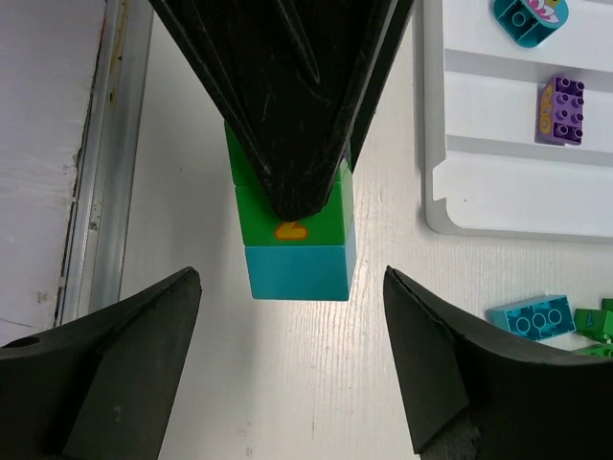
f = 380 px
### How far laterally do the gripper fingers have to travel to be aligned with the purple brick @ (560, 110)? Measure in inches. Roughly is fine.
10 inches to the right

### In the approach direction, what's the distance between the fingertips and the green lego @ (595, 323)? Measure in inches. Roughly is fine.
3 inches

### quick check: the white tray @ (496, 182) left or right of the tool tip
right

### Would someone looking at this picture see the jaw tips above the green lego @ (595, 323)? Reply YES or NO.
YES

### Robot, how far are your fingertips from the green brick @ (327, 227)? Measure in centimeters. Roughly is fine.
5 centimeters

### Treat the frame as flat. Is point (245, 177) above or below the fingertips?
above

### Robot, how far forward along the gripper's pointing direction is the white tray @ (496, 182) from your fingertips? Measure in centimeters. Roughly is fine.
18 centimeters

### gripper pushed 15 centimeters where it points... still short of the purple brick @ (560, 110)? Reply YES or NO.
YES

